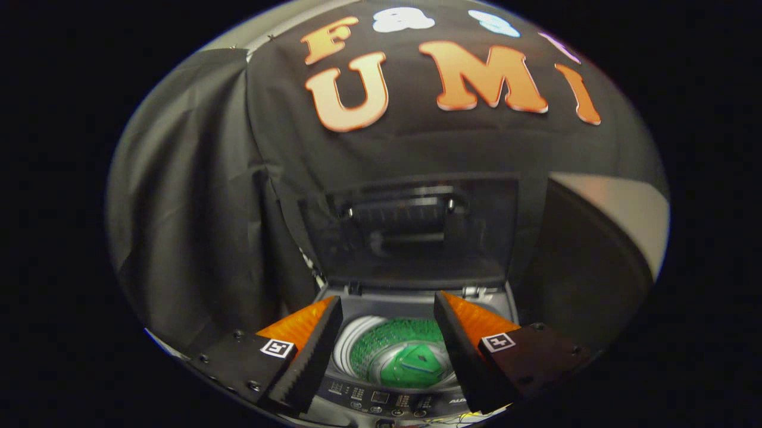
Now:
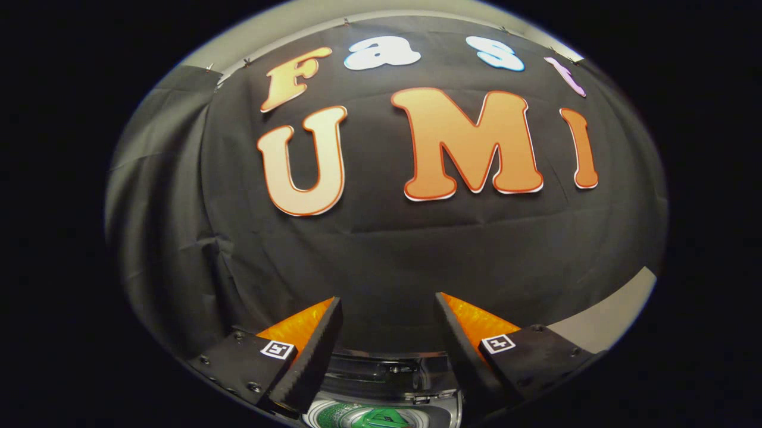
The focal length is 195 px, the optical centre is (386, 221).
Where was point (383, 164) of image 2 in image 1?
[418, 87]
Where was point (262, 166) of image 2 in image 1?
[312, 99]
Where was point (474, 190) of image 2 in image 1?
[491, 104]
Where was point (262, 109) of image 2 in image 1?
[306, 62]
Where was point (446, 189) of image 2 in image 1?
[469, 101]
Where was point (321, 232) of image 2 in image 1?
[369, 140]
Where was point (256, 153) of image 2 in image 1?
[304, 93]
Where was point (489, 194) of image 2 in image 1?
[504, 109]
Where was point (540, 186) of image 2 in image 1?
[546, 108]
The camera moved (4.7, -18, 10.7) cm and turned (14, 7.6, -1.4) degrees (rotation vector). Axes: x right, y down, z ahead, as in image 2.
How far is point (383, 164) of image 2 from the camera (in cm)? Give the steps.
Same point in image 1: (418, 87)
Lens distortion: too large to triangulate
Depth by eye ≈ 42.5 cm
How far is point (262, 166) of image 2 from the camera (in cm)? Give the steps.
Same point in image 1: (312, 99)
Lens distortion: too large to triangulate
Depth by eye ≈ 49.5 cm
